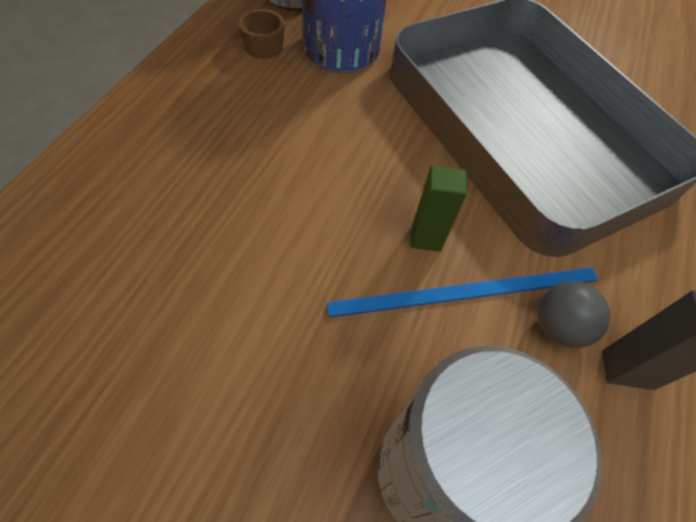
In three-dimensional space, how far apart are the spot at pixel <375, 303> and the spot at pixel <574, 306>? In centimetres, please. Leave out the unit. 12
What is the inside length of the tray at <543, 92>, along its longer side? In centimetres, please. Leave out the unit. 24
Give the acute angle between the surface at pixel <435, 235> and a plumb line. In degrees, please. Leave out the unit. 0
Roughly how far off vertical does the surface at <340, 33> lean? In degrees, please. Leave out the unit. 0
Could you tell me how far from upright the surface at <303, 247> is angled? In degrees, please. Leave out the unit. 90
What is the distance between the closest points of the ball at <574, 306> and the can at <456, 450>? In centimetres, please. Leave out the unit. 7
